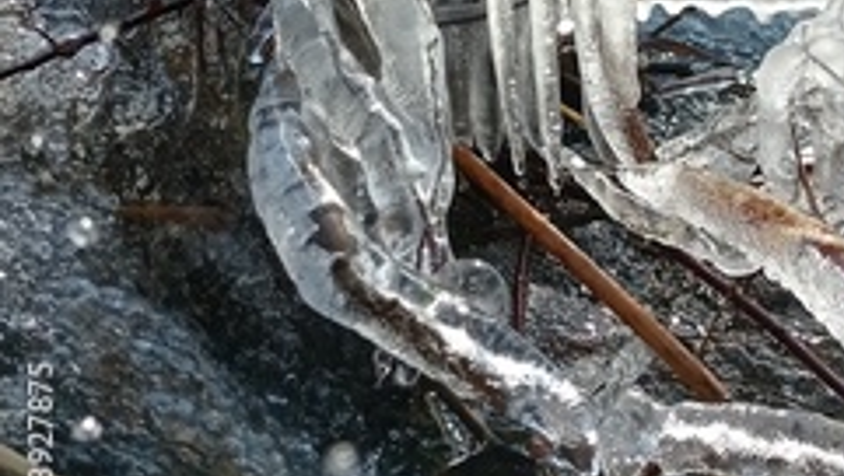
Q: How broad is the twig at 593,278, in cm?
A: 0.9 cm
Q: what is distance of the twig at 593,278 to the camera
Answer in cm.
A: 117.8 cm
